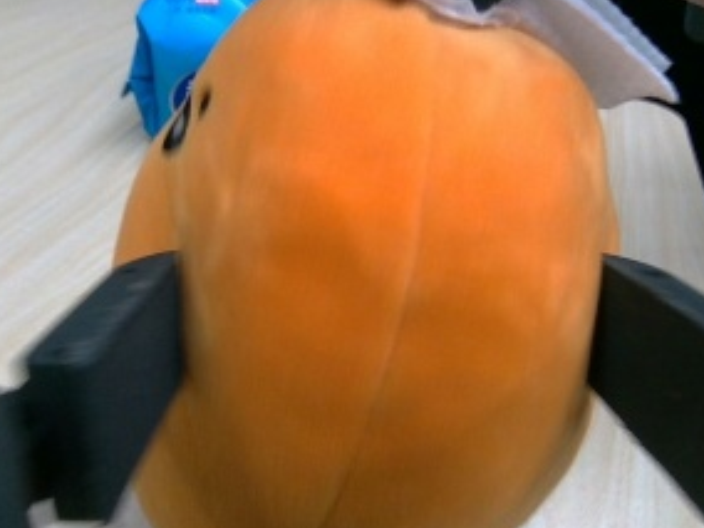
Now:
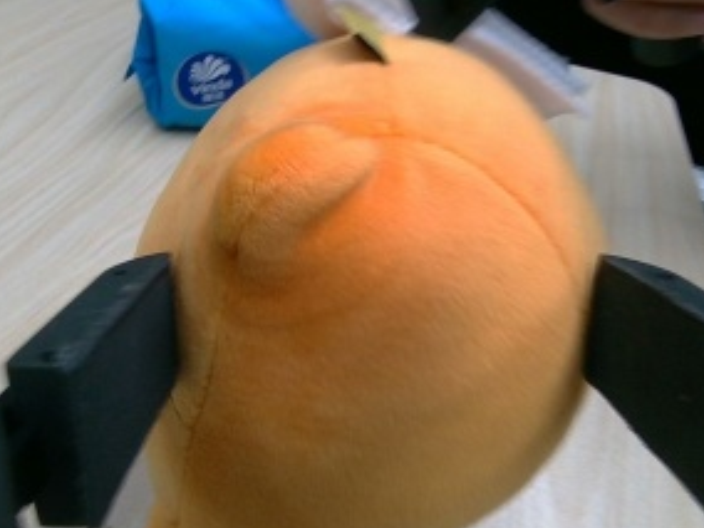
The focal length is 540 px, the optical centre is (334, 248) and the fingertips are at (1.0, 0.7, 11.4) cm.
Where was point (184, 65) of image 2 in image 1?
[181, 83]
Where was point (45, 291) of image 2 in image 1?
[27, 310]
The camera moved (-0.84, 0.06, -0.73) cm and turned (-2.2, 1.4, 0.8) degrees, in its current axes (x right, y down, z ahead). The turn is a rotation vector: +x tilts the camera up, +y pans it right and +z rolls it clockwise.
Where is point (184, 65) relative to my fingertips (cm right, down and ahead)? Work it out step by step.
Same point in image 1: (181, 83)
Lens distortion: small
Corrected for the turn = (181, 83) rotated by (2.2, -1.4, -0.8) degrees = (162, 61)
Shift in x = 162 − 184 = -22 px
Pixels from centre = 162 − 334 = -172 px
Depth = (focal length × move right − pixels from centre × move ahead) / shift = (540 × (-0.84) − (-172) × (-0.73)) / (-22) = (-453.6 − 125.56) / (-22) = -579.16 / (-22) = 26.3 cm
Right of the camera = (x − centre x) × depth / focal length = (184 − 334) × 26.3 / 540 = -7.3 cm
Down from the camera = (y − centre y) × depth / focal length = (65 − 248) × 26.3 / 540 = -8.9 cm
Offset = (right, down, depth) − fingertips = (-7.3, -8.9, 26.3) − (1.0, 0.7, 11.4) = (-8.3, -9.6, 14.9) cm
Between the fingers? no
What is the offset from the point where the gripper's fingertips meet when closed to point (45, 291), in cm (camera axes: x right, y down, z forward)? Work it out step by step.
Same point in image 1: (27, 310)
Lens distortion: small
Corrected for the turn = (27, 310) rotated by (2.2, -1.4, -0.8) degrees = (11, 294)
Shift in x = 11 − 45 = -34 px
Pixels from centre = 11 − 334 = -323 px
Depth = (focal length × move right − pixels from centre × move ahead) / shift = (540 × (-0.84) − (-323) × (-0.73)) / (-34) = (-453.6 − 235.79) / (-34) = -689.39 / (-34) = 20.3 cm
Right of the camera = (x − centre x) × depth / focal length = (45 − 334) × 20.3 / 540 = -10.9 cm
Down from the camera = (y − centre y) × depth / focal length = (291 − 248) × 20.3 / 540 = 1.6 cm
Offset = (right, down, depth) − fingertips = (-10.9, 1.6, 20.3) − (1.0, 0.7, 11.4) = (-11.9, 0.9, 8.9) cm
Between the fingers? no
